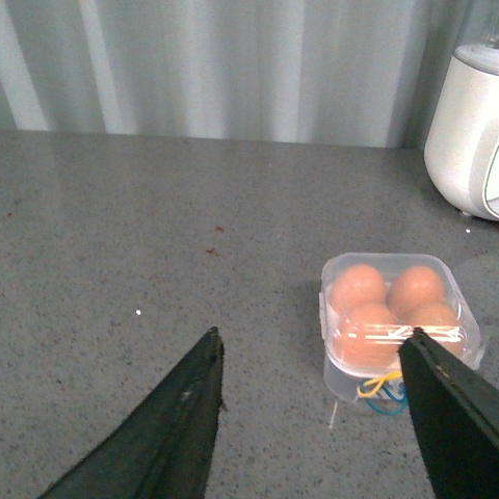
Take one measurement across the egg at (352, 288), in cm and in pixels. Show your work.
True size ≈ 4.2 cm
Opposite edges: (330, 295), (383, 279)
Size in pixels = √((383 − 330)² + (295 − 279)²) = 55 px
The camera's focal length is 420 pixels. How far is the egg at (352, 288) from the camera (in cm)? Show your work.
Distance = focal length × true size ÷ size in pixels = 420 × 4.2 ÷ 55 = 32.1 cm
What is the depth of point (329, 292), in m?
0.301
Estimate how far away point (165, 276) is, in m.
0.389
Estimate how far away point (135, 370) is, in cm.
29.7
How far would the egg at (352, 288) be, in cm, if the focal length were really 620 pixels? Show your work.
Distance = focal length × true size ÷ size in pixels = 620 × 4.2 ÷ 55 = 47.3 cm
